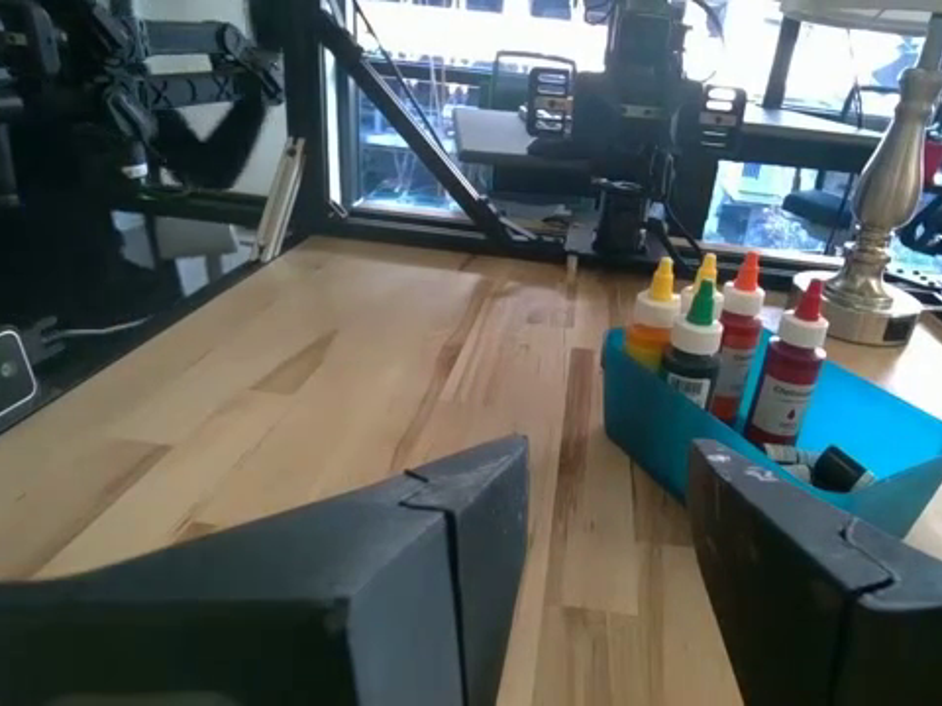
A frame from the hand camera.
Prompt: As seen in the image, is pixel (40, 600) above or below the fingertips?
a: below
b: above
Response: a: below

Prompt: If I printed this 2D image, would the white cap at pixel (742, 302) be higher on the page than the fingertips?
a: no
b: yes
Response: b: yes

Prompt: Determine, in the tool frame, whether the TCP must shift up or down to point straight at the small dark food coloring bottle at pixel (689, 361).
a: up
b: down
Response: b: down

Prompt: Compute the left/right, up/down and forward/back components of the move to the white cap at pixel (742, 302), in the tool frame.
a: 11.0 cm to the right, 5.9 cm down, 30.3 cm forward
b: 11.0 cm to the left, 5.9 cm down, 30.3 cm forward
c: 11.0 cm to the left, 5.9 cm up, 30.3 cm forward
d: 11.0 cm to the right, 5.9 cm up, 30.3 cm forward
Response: a: 11.0 cm to the right, 5.9 cm down, 30.3 cm forward

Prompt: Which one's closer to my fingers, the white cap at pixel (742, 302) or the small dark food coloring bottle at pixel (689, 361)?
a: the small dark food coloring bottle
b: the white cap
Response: a: the small dark food coloring bottle

